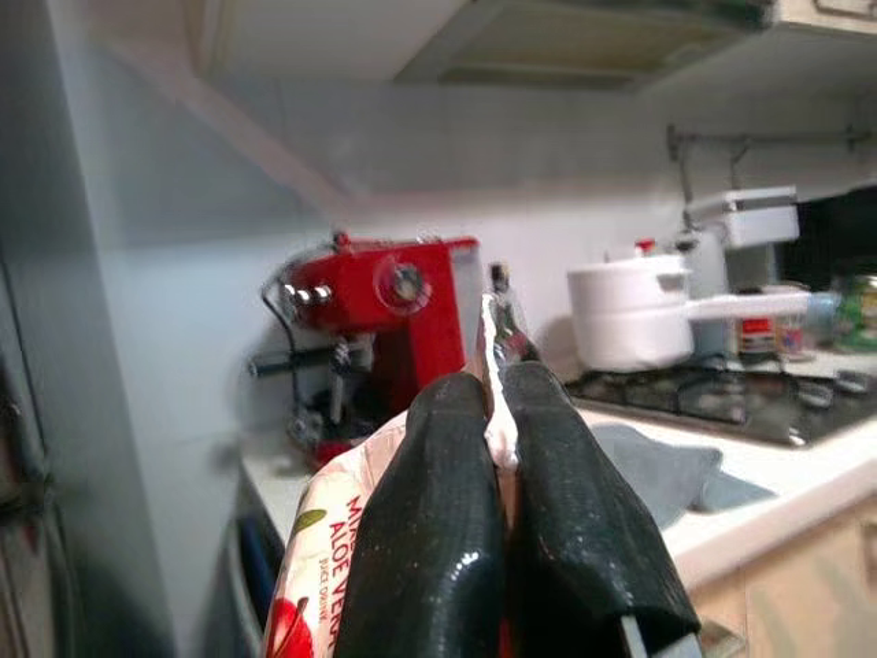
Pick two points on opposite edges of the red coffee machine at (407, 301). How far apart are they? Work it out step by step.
Actual size ≈ 28.8 cm
Edges: (286, 369), (477, 262)
Apparent size = √((477 - 286)² + (369 - 262)²) = 219 px
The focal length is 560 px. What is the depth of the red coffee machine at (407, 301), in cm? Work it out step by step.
Distance from the camera = focal length · actual size / apparent size = 560 · 28.8 / 219 = 73.6 cm
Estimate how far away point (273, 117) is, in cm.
84.5
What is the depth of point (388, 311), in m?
0.68
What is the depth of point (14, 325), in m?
0.70
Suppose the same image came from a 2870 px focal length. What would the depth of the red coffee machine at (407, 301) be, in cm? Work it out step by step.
Distance from the camera = focal length · actual size / apparent size = 2870 · 28.8 / 219 = 377.4 cm
